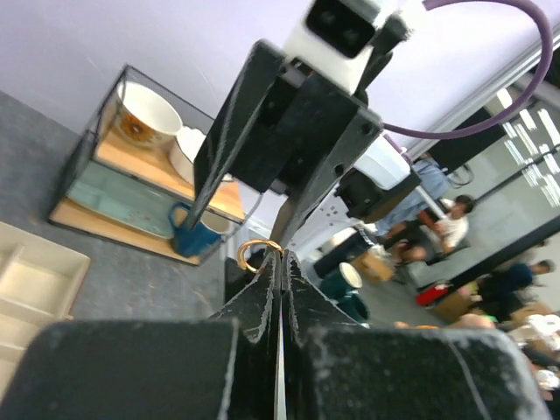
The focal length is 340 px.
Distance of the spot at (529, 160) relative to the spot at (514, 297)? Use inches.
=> about 60.6 in
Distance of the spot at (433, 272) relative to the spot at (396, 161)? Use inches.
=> about 161.6 in
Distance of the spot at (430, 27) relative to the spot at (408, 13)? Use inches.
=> about 25.3 in
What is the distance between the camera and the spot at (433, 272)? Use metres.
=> about 4.178 m
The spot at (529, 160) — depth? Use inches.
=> about 150.5 in
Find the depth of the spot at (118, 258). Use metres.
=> about 0.620 m
